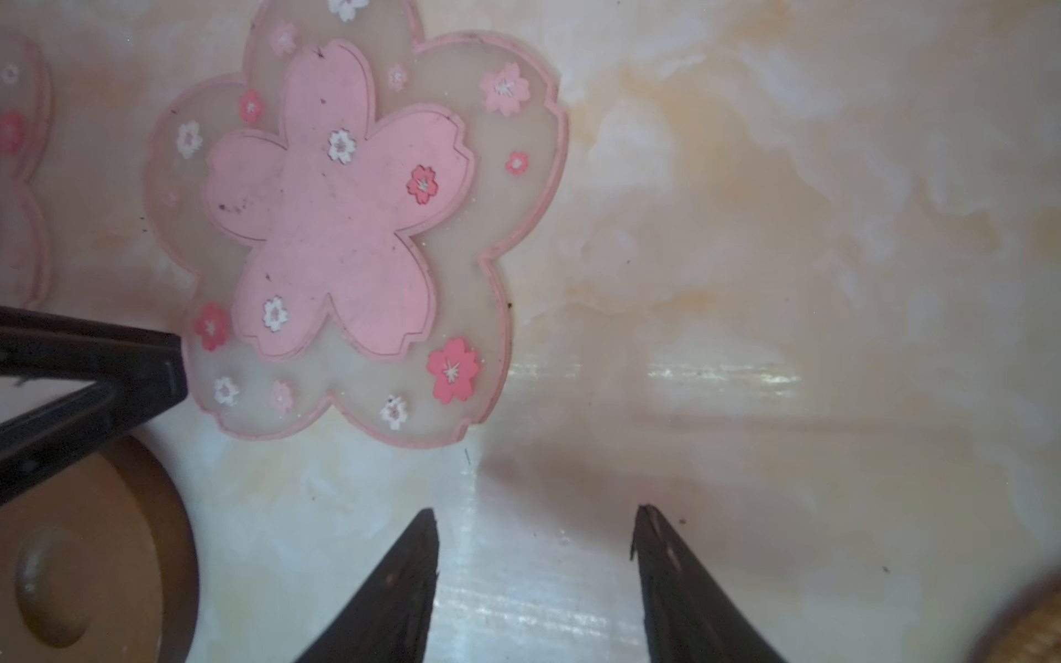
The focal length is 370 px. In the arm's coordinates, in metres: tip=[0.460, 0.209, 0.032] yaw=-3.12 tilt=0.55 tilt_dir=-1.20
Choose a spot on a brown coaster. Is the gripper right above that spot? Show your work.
Brown coaster: at (97, 548)
Where the gripper would land: (541, 503)
Error right in the image ≈ -0.156 m
Error up in the image ≈ -0.022 m
Image right, in the arm's axes = (cos(yaw), sin(yaw)) = (cos(-3.12), sin(-3.12)) = (-1.000, -0.022)
Image up, in the arm's axes = (-sin(yaw), cos(yaw)) = (0.022, -1.000)
Move = error right · image right + error up · image up = -0.156 · (-1.000, -0.022) + (-0.022) · (0.022, -1.000) = (0.156, 0.025) m
Target = tip + move = (0.460, 0.209) + (0.156, 0.025) = (0.616, 0.234) m
Distance to move = √(0.156² + 0.025²) = 0.158 m
Lined up (within 0.02 m)? 0.158 ≥ 0.02, so no
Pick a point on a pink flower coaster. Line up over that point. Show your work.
Pink flower coaster: at (337, 201)
Where the gripper would land: (541, 503)
Error right in the image ≈ -0.069 m
Error up in the image ≈ 0.089 m
Image right, in the arm's axes = (cos(yaw), sin(yaw)) = (cos(-3.12), sin(-3.12)) = (-1.000, -0.022)
Image up, in the arm's axes = (-sin(yaw), cos(yaw)) = (0.022, -1.000)
Move = error right · image right + error up · image up = -0.069 · (-1.000, -0.022) + 0.089 · (0.022, -1.000) = (0.071, -0.087) m
Target = tip + move = (0.460, 0.209) + (0.071, -0.087) = (0.531, 0.122) m
Distance to move = √(0.071² + (-0.087)²) = 0.112 m
Lined up before moving (within 0.02 m)? 0.112 ≥ 0.02, so no
